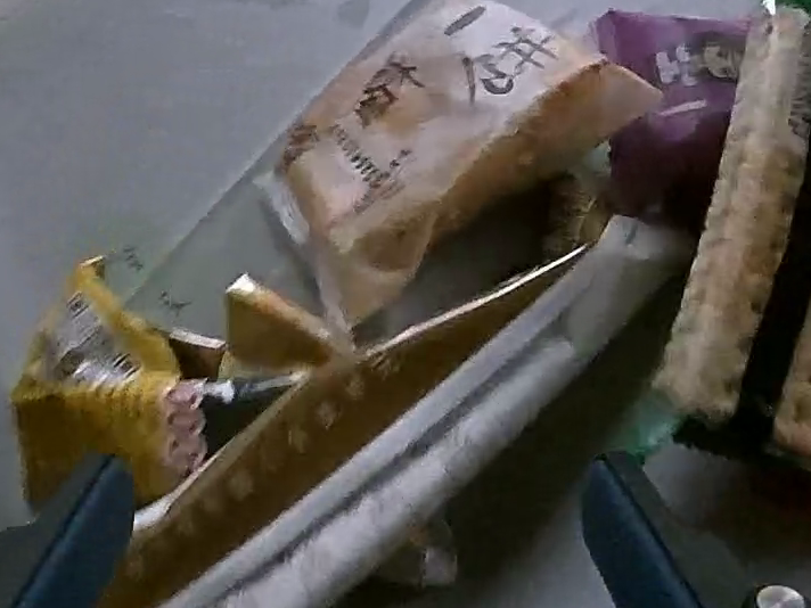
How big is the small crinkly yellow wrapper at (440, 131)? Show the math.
Physical span ≈ 8.4 cm
Edge pixels: (297, 237), (567, 38)
Span in the image = √((567 − 297)² + (237 − 38)²) = 335 px
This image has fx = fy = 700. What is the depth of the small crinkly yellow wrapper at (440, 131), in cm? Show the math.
Distance from the camera = focal length × physical span / span in the image = 700 × 8.4 / 335 = 17.6 cm
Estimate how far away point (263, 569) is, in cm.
12.9
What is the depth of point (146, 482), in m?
0.15
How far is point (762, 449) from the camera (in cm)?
11.9
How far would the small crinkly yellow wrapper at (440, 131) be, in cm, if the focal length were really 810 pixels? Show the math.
Distance from the camera = focal length × physical span / span in the image = 810 × 8.4 / 335 = 20.3 cm
